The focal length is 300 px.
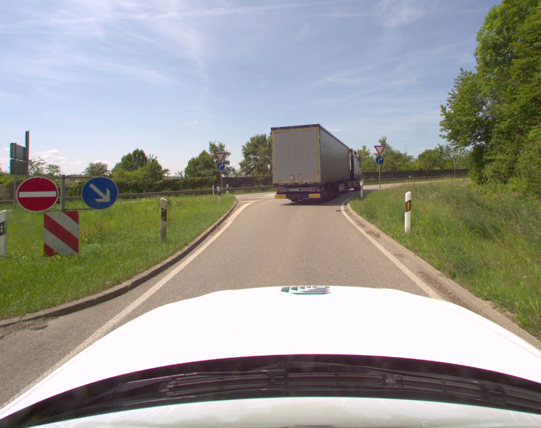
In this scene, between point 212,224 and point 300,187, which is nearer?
point 212,224

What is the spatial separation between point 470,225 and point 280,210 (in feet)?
25.4

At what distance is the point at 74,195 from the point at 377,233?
31322 mm

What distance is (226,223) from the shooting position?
10.1m

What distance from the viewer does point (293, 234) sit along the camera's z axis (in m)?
7.74

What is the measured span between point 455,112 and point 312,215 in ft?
62.7

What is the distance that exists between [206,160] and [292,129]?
113 ft

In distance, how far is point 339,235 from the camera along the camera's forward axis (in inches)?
292

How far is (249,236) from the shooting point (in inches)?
303

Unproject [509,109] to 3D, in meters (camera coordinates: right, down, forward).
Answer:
(12.90, -5.45, 14.31)

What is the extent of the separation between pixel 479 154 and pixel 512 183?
677 cm

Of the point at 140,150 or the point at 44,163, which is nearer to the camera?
the point at 44,163

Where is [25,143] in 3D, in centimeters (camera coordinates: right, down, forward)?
(-1370, -402, 1805)

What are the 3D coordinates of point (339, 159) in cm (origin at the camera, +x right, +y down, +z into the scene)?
(493, -380, 2060)

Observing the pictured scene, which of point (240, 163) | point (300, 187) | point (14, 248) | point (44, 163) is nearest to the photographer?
point (14, 248)

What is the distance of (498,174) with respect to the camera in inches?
634

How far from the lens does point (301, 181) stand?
14564mm

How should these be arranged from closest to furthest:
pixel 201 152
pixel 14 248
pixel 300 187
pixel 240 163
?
pixel 14 248, pixel 300 187, pixel 240 163, pixel 201 152

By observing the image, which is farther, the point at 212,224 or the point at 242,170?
the point at 242,170

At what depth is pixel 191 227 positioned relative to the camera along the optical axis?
8337mm

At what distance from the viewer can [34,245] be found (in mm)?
7699

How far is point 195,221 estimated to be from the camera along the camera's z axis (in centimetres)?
944

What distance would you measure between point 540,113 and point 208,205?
16.6 metres
